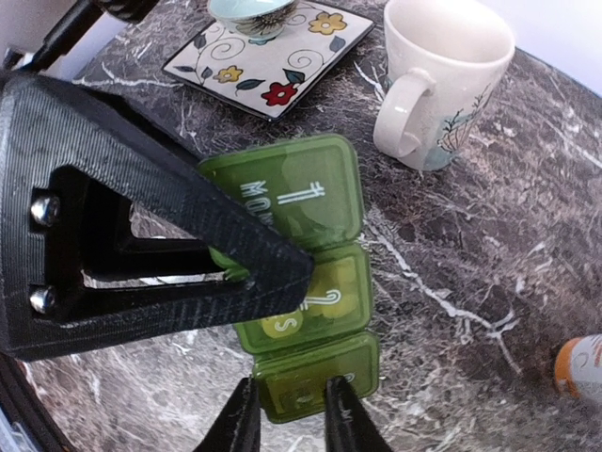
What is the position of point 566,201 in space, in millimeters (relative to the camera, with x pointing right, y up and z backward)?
(278, 25, -245)

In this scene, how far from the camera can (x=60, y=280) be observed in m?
0.061

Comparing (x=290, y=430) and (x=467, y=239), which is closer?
(x=290, y=430)

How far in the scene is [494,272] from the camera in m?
0.237

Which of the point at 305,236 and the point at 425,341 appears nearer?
the point at 305,236

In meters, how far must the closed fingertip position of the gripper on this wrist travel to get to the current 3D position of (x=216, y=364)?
0.176

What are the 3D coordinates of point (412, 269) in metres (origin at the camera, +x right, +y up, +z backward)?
(0.098, -0.035, -0.250)

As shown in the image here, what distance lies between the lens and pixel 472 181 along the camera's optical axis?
0.269 meters

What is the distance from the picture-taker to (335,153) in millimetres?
77

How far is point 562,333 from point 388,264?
180 millimetres

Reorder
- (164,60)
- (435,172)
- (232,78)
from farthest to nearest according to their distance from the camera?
(164,60) > (232,78) > (435,172)

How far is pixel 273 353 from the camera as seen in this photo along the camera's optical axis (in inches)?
3.64

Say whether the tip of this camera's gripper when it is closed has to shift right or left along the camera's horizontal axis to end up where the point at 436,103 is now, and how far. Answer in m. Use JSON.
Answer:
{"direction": "right", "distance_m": 0.095}

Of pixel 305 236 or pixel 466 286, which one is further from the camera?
pixel 466 286

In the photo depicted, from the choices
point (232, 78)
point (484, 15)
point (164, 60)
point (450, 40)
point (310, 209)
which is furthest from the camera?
point (164, 60)

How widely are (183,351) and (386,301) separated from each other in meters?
0.175

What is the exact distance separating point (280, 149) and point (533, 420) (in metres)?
0.295

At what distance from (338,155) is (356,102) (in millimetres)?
275

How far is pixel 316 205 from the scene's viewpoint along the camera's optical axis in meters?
0.079

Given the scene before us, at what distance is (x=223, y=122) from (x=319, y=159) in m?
0.290

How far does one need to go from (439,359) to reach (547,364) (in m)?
0.107

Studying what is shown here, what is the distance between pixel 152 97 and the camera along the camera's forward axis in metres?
0.377

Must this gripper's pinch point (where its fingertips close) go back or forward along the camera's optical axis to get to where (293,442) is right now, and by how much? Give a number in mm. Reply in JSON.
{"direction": "forward", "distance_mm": 121}

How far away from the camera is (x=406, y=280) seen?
0.249m

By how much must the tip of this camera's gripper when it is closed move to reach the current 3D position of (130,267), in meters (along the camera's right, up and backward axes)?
(-0.056, 0.038, -0.008)

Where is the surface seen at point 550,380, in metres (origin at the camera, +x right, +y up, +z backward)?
(0.221, -0.132, -0.193)

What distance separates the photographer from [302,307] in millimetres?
89
